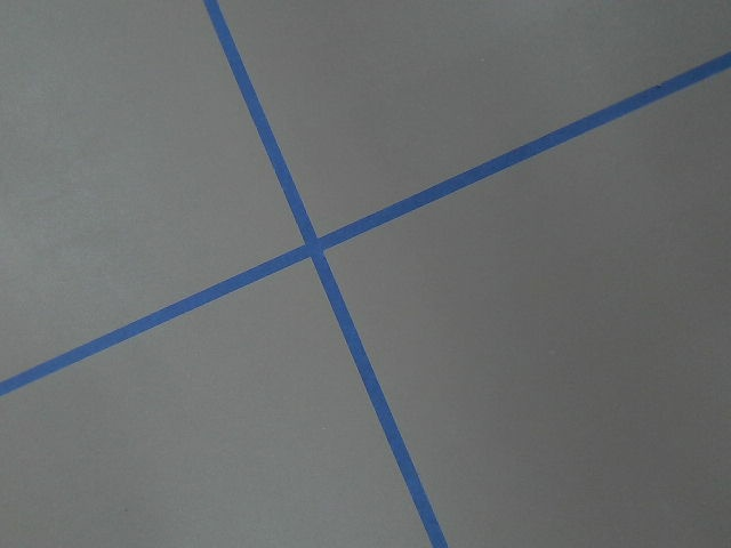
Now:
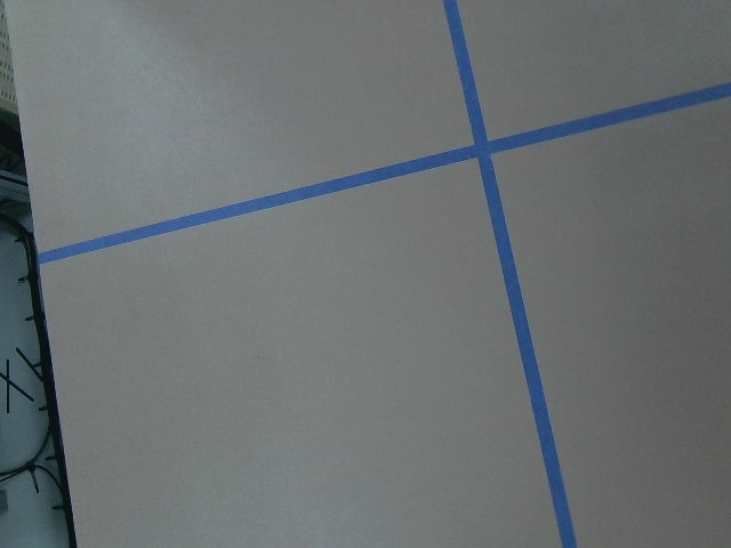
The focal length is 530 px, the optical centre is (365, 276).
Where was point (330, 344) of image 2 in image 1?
[198, 480]
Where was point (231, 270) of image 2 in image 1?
[79, 420]
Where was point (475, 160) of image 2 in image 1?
[309, 260]
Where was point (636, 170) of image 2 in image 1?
[466, 243]
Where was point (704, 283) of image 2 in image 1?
[553, 345]
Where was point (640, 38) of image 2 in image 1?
[444, 112]
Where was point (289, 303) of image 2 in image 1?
[147, 444]
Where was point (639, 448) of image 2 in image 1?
[526, 525]
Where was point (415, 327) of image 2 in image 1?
[281, 444]
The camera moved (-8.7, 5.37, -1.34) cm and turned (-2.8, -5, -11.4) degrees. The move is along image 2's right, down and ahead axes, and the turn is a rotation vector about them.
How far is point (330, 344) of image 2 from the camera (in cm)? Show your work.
In image 1: (198, 480)
Lens distortion: small
Corrected for the turn = (198, 480) rotated by (2.8, 5, 11.4) degrees = (217, 415)
Shift in x = 217 - 330 = -113 px
Pixels from centre = 217 - 365 = -148 px
Depth = (focal length · move right - pixels from centre · move ahead) / shift = (530 · (-8.7) - (-148) · (-1.34)) / (-113) = (-4611 - 198.32) / (-113) = -4809.32 / (-113) = 42.6 cm
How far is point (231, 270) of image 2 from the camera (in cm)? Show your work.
In image 1: (79, 420)
Lens distortion: small
Corrected for the turn = (79, 420) rotated by (2.8, 5, 11.4) degrees = (119, 336)
Shift in x = 119 - 231 = -112 px
Pixels from centre = 119 - 365 = -246 px
Depth = (focal length · move right - pixels from centre · move ahead) / shift = (530 · (-8.7) - (-246) · (-1.34)) / (-112) = (-4611 - 329.64) / (-112) = -4940.64 / (-112) = 44.1 cm
